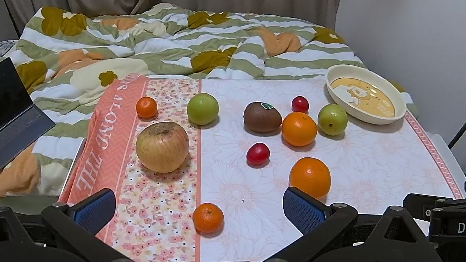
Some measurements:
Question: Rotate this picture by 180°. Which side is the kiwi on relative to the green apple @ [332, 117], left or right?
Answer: right

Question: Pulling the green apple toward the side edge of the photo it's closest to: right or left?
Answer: right

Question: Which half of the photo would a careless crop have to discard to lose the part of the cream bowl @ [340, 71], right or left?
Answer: right

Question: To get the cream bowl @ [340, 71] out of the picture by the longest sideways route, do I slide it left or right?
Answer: left

